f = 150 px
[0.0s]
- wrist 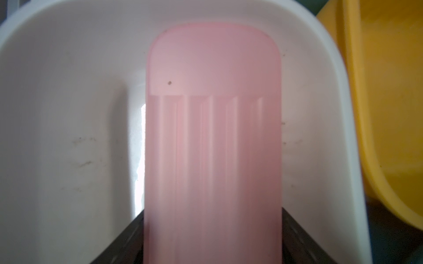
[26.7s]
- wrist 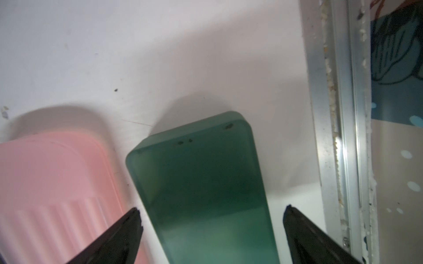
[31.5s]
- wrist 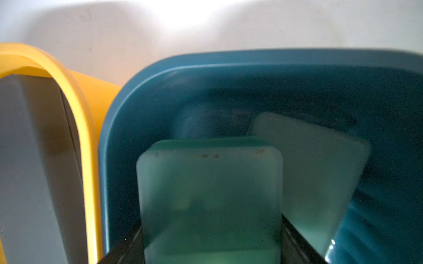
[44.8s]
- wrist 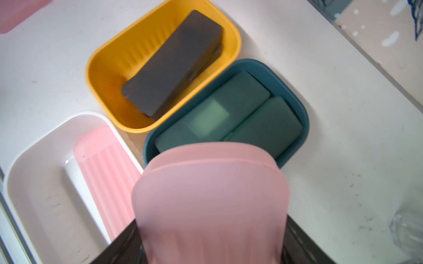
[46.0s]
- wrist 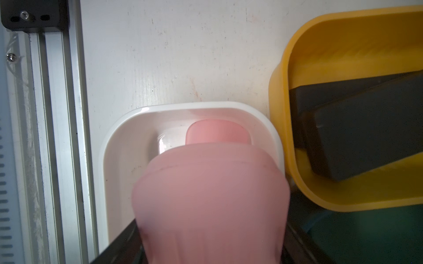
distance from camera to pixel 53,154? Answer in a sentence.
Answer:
The depth is 19.1cm.
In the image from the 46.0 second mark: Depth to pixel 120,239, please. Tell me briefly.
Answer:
Depth: 7.1cm.
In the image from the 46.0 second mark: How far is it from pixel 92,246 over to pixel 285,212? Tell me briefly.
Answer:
About 25.2cm apart.
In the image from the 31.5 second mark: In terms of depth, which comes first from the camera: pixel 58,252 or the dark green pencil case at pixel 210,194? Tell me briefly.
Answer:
The dark green pencil case at pixel 210,194, I think.
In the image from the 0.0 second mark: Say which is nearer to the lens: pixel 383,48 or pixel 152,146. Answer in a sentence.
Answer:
Pixel 152,146 is closer.
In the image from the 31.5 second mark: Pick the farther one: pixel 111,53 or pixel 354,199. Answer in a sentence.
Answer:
Pixel 111,53 is further.
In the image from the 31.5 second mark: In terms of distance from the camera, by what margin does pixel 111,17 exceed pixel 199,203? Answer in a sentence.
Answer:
Pixel 111,17 is 6.7cm farther back.
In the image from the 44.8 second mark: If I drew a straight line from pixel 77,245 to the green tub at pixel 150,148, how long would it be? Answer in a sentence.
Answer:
I get 17.9cm.
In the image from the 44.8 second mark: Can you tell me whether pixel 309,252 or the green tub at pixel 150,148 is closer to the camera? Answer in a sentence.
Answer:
That's pixel 309,252.
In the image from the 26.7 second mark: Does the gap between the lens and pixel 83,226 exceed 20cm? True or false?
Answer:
False
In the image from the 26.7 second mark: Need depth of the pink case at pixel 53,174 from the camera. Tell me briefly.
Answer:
About 9.4cm from the camera.
